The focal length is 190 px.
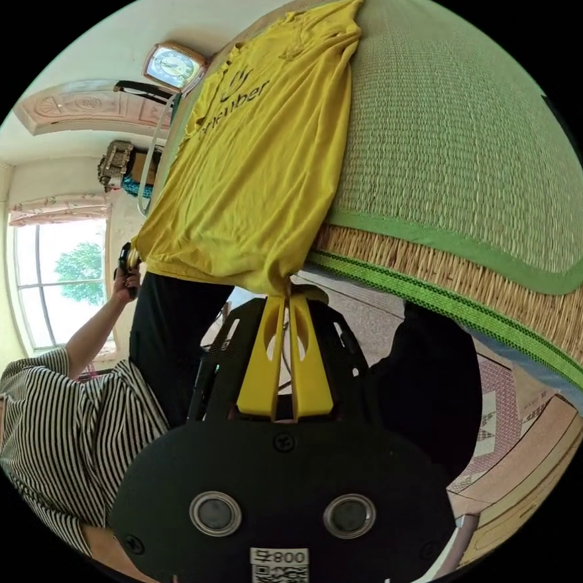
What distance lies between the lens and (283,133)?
173mm

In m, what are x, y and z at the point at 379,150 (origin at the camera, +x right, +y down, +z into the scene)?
(0.070, -0.110, 0.112)

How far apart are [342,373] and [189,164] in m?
0.579

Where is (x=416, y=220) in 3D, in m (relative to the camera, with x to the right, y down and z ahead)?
(0.082, -0.047, 0.102)

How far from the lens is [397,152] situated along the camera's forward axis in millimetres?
104

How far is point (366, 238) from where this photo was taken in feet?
0.419

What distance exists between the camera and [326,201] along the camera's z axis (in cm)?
13.9

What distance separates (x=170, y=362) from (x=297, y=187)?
380 mm

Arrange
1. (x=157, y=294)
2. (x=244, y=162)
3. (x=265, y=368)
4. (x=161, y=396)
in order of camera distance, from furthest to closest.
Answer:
1. (x=157, y=294)
2. (x=161, y=396)
3. (x=244, y=162)
4. (x=265, y=368)

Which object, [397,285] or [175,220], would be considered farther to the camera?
[175,220]

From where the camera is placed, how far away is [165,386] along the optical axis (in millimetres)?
280

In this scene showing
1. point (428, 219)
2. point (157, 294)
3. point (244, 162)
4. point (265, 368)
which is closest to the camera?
point (265, 368)

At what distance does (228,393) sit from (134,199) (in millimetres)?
3427

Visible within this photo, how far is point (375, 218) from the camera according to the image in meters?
0.120

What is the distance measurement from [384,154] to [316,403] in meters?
0.166

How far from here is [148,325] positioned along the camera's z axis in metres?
0.331

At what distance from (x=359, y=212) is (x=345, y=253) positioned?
33mm

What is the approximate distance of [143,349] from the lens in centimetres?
31.2

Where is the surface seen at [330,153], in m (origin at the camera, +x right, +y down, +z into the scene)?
(0.035, -0.121, 0.136)

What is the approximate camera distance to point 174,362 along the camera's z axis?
317mm

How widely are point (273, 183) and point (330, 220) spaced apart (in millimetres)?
89

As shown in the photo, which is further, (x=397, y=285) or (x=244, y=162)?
(x=244, y=162)

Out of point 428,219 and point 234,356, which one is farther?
point 428,219
